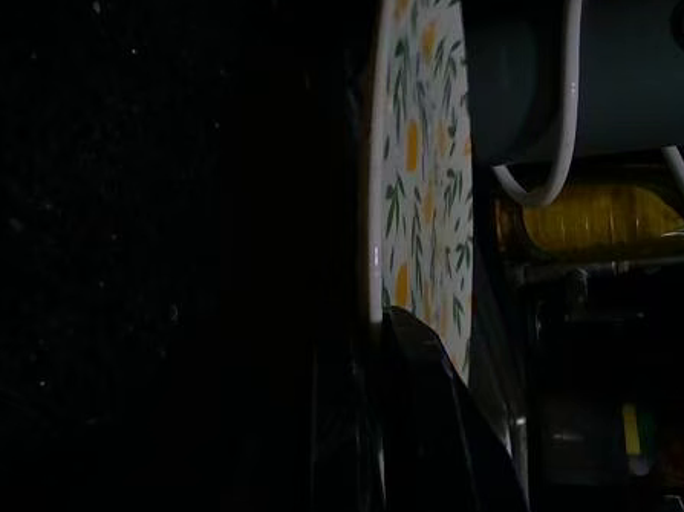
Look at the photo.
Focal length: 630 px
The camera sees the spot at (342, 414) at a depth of 7.7 centimetres.
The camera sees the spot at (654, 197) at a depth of 49.9 centimetres.
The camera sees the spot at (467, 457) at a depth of 7.0 centimetres.
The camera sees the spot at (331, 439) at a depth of 7.3 centimetres.
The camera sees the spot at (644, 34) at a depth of 37.5 centimetres.
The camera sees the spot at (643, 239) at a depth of 50.8 centimetres.
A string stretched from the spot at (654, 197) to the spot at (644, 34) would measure 16.5 centimetres.
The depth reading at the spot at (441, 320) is 19.2 centimetres.
